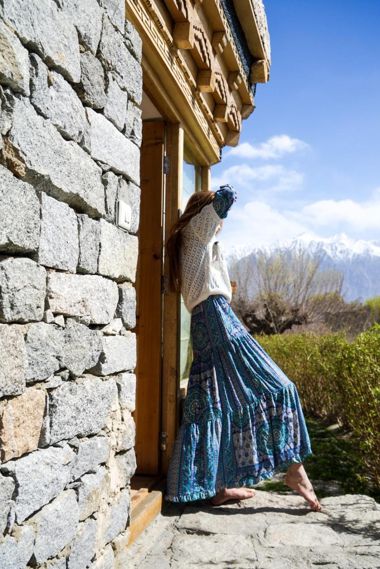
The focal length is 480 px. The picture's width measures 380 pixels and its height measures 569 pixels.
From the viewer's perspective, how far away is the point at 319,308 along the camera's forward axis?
15.0 metres

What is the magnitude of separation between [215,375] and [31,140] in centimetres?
202

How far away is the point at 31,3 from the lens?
1.42 metres

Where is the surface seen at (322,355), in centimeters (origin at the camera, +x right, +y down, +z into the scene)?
(171, 91, 614)

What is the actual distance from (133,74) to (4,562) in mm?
1968

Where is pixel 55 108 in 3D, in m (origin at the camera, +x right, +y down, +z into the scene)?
(-0.44, -0.57, 1.55)

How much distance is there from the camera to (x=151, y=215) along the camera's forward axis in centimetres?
335

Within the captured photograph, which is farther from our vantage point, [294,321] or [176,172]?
[294,321]

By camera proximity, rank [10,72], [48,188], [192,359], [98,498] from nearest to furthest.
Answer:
[10,72] < [48,188] < [98,498] < [192,359]

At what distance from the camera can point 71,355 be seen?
5.43 feet

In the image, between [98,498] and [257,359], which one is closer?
[98,498]

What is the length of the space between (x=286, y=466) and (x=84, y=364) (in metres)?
1.73

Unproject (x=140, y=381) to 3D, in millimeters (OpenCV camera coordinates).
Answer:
(-337, 666, 3254)

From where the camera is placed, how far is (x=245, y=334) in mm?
3107

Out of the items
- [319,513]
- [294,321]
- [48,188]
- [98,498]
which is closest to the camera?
[48,188]

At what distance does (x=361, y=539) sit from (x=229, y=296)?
1581 millimetres

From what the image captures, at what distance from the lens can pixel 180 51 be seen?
10.2ft

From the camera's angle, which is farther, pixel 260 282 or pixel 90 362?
pixel 260 282

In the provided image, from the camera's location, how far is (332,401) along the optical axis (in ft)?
19.0

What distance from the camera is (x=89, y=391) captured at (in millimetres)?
1782

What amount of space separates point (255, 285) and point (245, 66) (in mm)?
11081

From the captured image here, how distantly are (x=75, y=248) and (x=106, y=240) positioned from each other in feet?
0.85

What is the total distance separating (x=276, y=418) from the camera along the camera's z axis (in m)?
2.95
